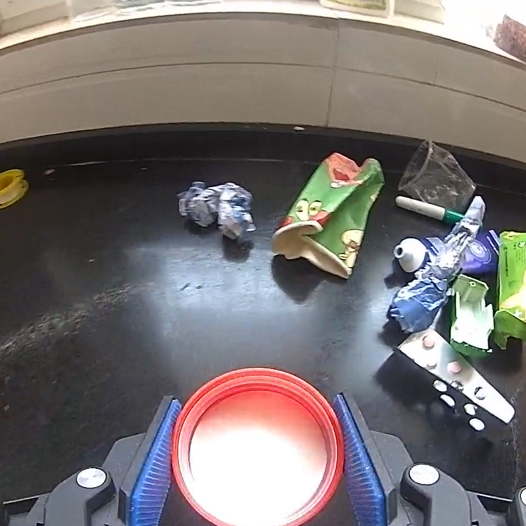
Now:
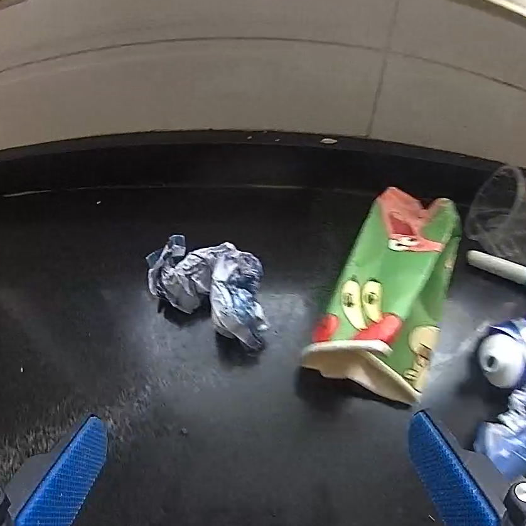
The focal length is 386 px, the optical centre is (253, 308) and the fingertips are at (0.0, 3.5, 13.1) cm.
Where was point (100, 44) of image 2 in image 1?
[147, 64]
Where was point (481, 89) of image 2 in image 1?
[405, 88]
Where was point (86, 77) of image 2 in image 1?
[137, 85]
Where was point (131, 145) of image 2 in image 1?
[167, 130]
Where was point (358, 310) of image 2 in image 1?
[305, 213]
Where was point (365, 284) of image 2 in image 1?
[312, 202]
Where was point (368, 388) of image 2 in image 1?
[315, 265]
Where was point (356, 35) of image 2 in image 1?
[313, 58]
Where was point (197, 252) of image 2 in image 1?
[211, 188]
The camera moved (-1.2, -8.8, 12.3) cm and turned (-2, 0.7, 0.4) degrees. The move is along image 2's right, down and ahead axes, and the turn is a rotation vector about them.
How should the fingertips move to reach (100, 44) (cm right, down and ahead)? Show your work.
In image 1: (147, 64)
Lens distortion: too large to triangulate
Estimated depth ≈ 19.8 cm
Right of the camera ≈ -10.2 cm
Down from the camera ≈ -17.5 cm
From the fingertips = (right, down, depth) - fingertips = (-10.2, -17.5, 19.8) - (0.0, 3.5, 13.1) = (-10.2, -21.0, 6.7) cm
Is that point where the fingertips would close? no
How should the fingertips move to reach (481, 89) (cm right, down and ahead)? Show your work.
In image 1: (405, 88)
Lens distortion: too large to triangulate
Estimated depth ≈ 21.2 cm
Right of the camera ≈ 16.7 cm
Down from the camera ≈ -16.0 cm
From the fingertips = (right, down, depth) - fingertips = (16.7, -16.0, 21.2) - (0.0, 3.5, 13.1) = (16.7, -19.5, 8.1) cm
Is that point where the fingertips would close? no
